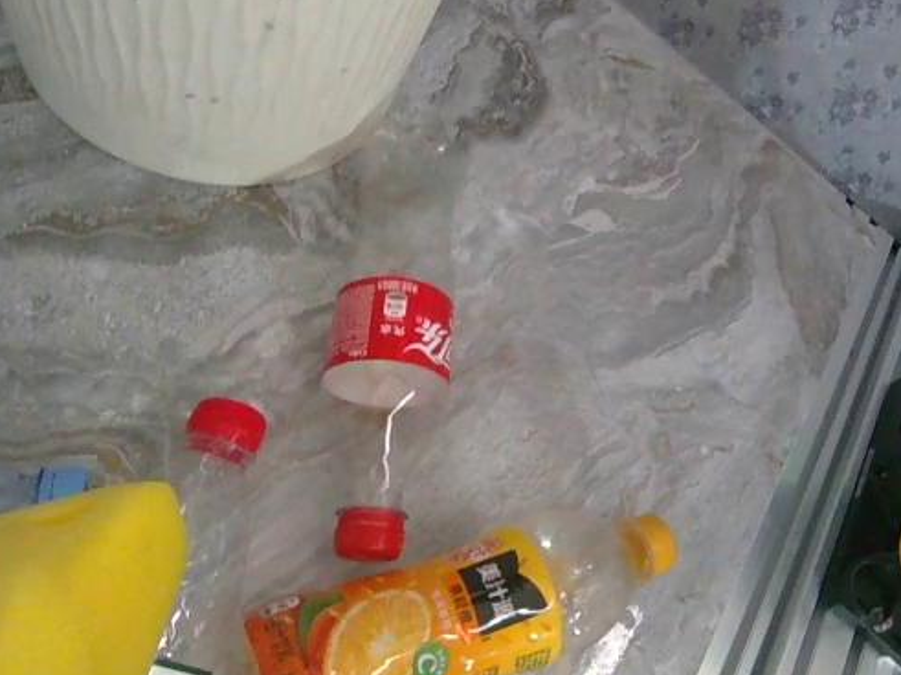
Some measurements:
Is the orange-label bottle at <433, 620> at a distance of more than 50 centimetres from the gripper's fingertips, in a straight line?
No.
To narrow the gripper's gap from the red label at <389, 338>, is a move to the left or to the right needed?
Left.
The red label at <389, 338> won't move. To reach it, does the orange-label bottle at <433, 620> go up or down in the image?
Up.
